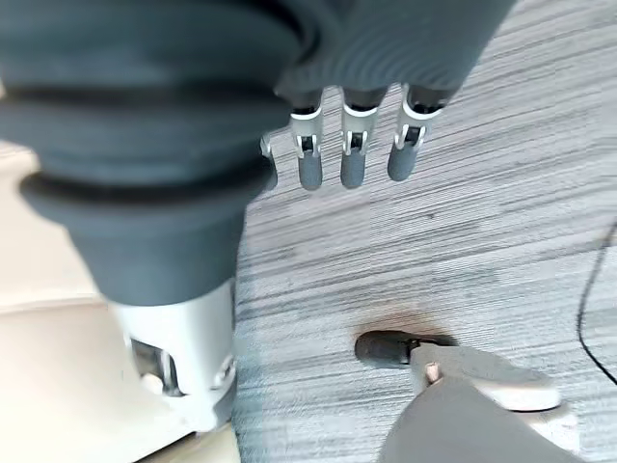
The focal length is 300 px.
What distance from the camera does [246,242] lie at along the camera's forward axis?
2.292 feet

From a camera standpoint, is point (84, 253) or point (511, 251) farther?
point (511, 251)

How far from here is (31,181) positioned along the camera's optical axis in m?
0.062

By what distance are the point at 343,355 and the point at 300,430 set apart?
0.172 meters

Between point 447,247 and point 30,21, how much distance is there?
626 millimetres

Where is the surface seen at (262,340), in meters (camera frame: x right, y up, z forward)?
(-0.068, -0.201, 0.650)

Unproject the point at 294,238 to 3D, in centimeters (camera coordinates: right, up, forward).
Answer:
(0.0, 1.6, 66.5)

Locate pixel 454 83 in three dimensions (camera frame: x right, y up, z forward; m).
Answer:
(0.040, 0.041, 0.077)

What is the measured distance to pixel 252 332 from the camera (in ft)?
2.162

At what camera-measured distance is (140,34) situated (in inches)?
1.51

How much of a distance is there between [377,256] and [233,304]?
1.744ft

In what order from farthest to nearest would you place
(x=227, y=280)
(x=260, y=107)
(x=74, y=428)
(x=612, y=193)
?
(x=612, y=193)
(x=74, y=428)
(x=227, y=280)
(x=260, y=107)

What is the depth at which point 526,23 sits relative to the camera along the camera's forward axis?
59.6 centimetres

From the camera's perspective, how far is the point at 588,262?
0.512 m

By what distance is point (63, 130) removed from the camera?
0.049 metres

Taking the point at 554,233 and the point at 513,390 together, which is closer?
the point at 513,390

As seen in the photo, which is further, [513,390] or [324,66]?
[513,390]

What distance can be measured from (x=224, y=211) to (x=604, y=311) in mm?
692

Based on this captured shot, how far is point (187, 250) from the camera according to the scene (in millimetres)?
69

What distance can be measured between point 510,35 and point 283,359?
798 millimetres

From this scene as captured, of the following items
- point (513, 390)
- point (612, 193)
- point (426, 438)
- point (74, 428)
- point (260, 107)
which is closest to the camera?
point (260, 107)

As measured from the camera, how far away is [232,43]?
0.045 meters

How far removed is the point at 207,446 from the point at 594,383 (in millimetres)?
645
